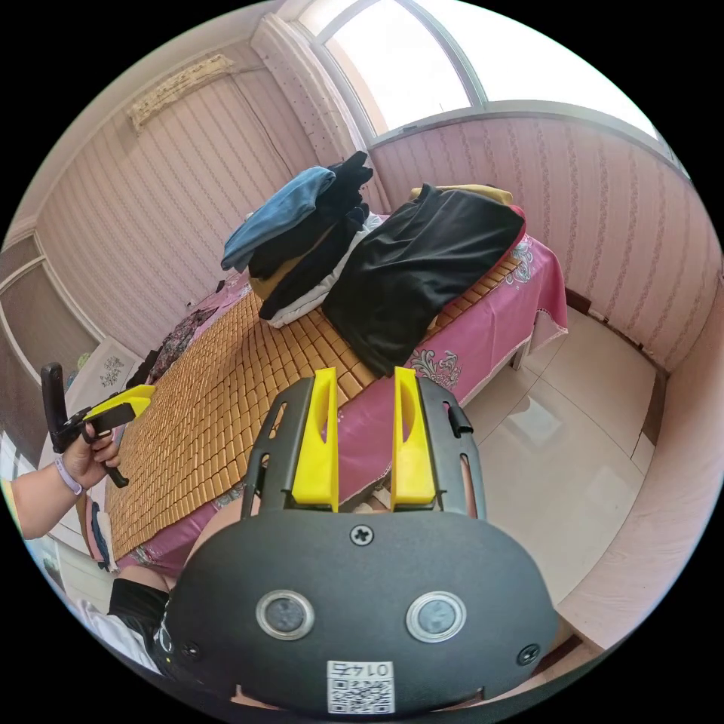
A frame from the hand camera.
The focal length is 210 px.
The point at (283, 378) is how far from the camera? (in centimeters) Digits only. 39
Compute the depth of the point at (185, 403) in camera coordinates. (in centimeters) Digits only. 53
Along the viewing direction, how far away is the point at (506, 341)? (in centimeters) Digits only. 35
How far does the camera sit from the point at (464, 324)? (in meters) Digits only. 0.30
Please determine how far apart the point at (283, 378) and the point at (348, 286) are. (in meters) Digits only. 0.21
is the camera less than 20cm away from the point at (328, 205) nope
